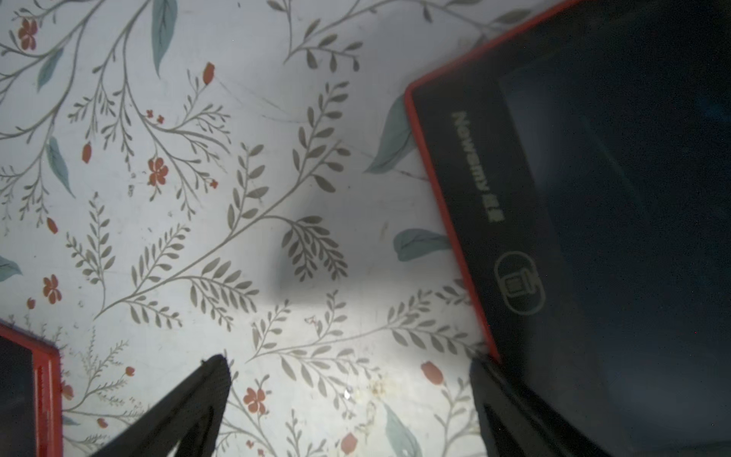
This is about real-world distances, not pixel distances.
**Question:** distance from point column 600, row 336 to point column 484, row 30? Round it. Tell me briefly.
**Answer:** Close to 10 cm.

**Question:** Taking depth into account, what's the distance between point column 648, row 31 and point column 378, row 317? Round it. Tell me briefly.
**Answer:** Roughly 11 cm in a straight line.

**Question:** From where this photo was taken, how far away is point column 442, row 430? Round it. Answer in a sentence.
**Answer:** It's about 10 cm away.

